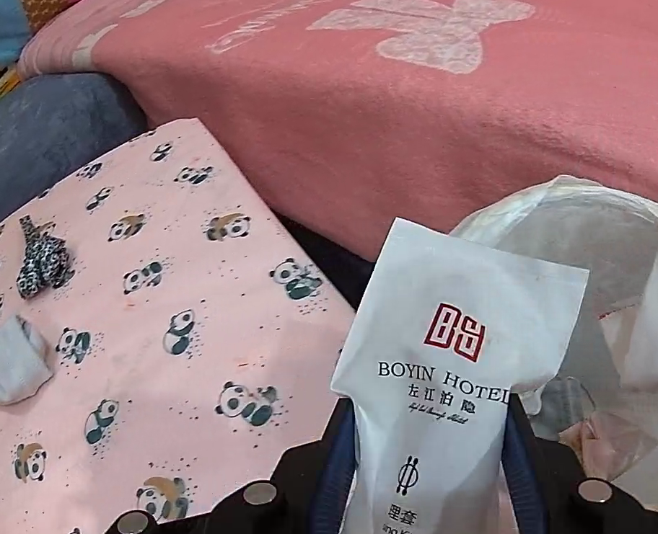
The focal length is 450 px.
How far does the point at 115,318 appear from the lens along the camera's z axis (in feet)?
0.96

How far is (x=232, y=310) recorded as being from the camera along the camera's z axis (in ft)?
0.92

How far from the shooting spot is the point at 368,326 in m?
0.12

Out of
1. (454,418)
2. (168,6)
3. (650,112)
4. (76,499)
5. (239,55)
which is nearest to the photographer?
(454,418)

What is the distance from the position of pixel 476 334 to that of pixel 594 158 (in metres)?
0.28

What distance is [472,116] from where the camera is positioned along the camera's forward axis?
0.35m

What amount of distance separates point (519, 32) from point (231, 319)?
43.2 centimetres

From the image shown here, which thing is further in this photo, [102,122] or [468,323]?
[102,122]

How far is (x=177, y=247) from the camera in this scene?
32.4cm

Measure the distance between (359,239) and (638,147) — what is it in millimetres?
314

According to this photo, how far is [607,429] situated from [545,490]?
1.265 ft

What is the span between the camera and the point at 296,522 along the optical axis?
71 millimetres

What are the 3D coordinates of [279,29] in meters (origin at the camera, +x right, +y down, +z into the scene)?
(-0.072, -0.279, 0.473)

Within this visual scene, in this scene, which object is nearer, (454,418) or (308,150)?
(454,418)

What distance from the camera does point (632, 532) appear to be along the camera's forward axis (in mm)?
50

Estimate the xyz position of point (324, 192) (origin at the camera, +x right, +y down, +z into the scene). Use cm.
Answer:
(-0.7, -8.6, 50.7)

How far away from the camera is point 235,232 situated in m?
0.32

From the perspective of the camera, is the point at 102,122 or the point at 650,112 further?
the point at 102,122

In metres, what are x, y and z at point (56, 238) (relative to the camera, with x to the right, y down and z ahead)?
(-0.239, -0.028, 0.332)

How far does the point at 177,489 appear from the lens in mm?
210

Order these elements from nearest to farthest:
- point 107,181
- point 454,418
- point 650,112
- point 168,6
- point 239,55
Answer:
point 454,418 < point 650,112 < point 107,181 < point 239,55 < point 168,6

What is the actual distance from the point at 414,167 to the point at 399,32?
0.16 meters

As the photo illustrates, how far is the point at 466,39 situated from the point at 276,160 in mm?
256
